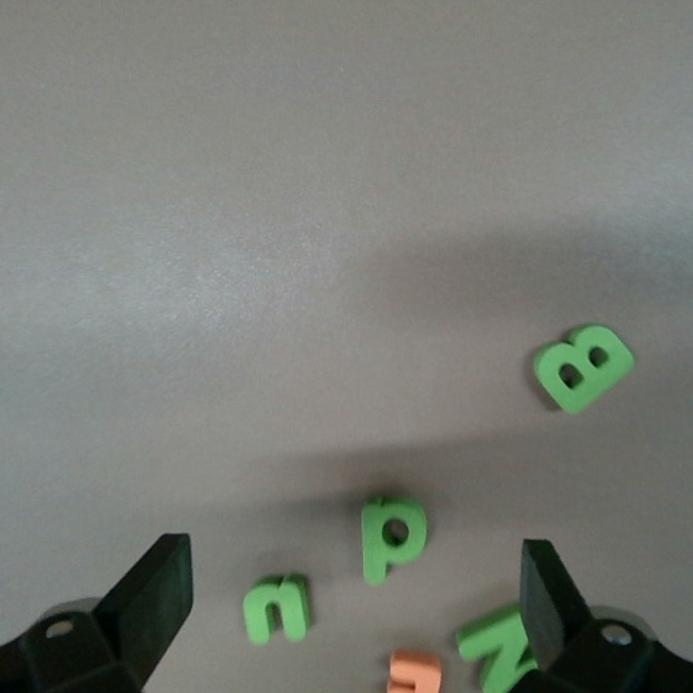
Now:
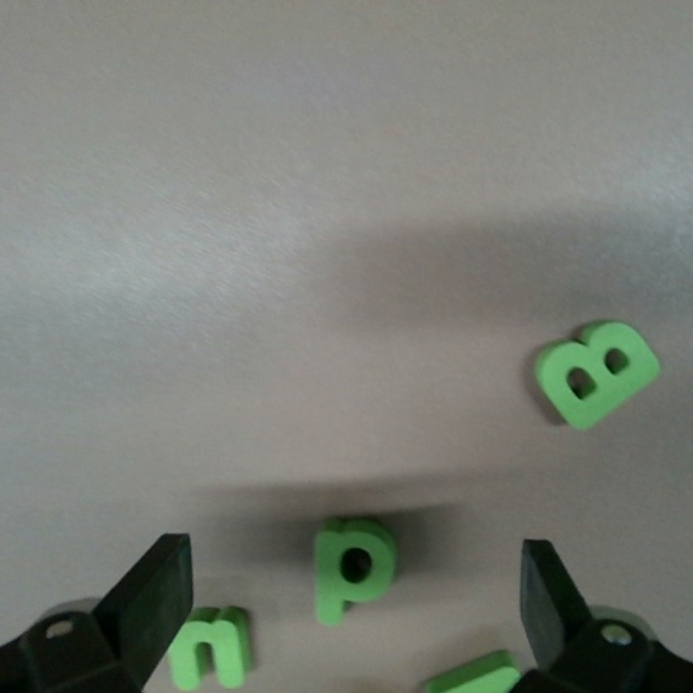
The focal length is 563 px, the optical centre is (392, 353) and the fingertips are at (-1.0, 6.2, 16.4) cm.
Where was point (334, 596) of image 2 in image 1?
[378, 560]
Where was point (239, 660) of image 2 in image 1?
[302, 617]
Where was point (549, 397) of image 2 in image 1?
[545, 388]
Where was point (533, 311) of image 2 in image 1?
[530, 317]
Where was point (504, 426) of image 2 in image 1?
[509, 412]
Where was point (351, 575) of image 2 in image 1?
[392, 541]
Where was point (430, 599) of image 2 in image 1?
[457, 558]
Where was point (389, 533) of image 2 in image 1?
[421, 504]
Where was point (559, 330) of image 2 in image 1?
[551, 333]
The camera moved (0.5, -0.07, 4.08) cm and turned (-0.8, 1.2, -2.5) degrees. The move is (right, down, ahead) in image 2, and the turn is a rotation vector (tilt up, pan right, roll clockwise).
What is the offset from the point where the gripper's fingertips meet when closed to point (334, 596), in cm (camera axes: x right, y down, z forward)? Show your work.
Match in image 1: (378, 560)
Lens distortion: small
Corrected for the turn = (378, 560) rotated by (0.8, -1.2, 2.5) degrees = (357, 550)
Shift in y = 550 - 596 = -46 px
Pixels from centre = 550 - 353 = 197 px
Depth = (focal length · move down - pixels from centre · move ahead) / shift = (563 · (-0.07) - 197 · 4.08) / (-46) = (-39.41 - 803.76) / (-46) = -843.17 / (-46) = 18.3 cm
Right of the camera = (x - centre x) · depth / focal length = (334 - 392) · 18.3 / 563 = -1.9 cm
Down from the camera = (y - centre y) · depth / focal length = (596 - 353) · 18.3 / 563 = 7.9 cm
From the fingertips = (right, down, depth) - fingertips = (-1.9, 7.9, 18.3) - (-1.0, 6.2, 16.4) = (-0.9, 1.7, 1.9) cm
Is that point where the fingertips would close? no
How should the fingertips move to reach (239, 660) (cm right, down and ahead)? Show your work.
Match in image 1: (302, 617)
Lens distortion: small
Corrected for the turn = (302, 617) rotated by (0.8, -1.2, 2.5) degrees = (279, 604)
Shift in y = 604 - 660 = -56 px
Pixels from centre = 604 - 353 = 251 px
Depth = (focal length · move down - pixels from centre · move ahead) / shift = (563 · (-0.07) - 251 · 4.08) / (-56) = (-39.41 - 1024.08) / (-56) = -1063.49 / (-56) = 19.0 cm
Right of the camera = (x - centre x) · depth / focal length = (239 - 392) · 19.0 / 563 = -5.2 cm
Down from the camera = (y - centre y) · depth / focal length = (660 - 353) · 19.0 / 563 = 10.4 cm
From the fingertips = (right, down, depth) - fingertips = (-5.2, 10.4, 19.0) - (-1.0, 6.2, 16.4) = (-4.2, 4.2, 2.6) cm
Is that point where the fingertips would close? no
